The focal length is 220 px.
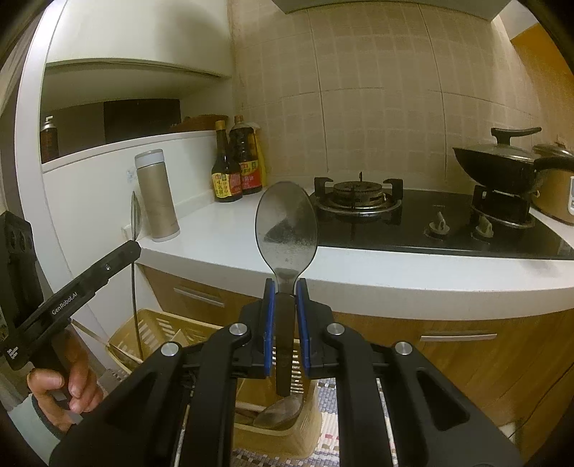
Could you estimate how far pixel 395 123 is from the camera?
626 millimetres

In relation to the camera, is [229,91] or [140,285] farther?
[229,91]

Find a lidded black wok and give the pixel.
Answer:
(498, 161)

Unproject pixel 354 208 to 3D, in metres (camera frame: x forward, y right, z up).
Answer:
(0.471, 0.153, 0.057)

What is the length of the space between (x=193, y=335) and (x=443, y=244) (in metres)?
0.364

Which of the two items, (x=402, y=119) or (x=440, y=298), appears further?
(x=402, y=119)

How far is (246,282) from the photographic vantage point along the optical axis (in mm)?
322

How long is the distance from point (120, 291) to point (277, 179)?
2.290 feet

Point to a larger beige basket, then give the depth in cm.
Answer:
(150,330), 19.0 cm

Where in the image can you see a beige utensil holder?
(308, 420)

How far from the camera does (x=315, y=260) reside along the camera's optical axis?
12.30 inches

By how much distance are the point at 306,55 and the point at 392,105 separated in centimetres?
36.9

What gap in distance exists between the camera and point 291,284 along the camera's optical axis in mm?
116

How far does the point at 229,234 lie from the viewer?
0.443m

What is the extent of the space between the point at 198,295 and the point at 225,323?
0.256ft

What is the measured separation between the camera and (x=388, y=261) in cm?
28.2

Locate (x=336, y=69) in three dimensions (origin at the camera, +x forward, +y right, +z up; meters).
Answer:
(0.617, 0.182, 0.590)

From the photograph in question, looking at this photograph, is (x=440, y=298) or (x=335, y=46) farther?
(x=335, y=46)

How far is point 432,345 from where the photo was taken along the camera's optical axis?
0.256m

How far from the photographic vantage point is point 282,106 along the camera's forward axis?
750 millimetres

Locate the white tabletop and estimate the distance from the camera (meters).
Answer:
(229, 233), 0.448 meters

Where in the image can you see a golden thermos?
[158, 195]

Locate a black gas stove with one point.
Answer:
(430, 222)
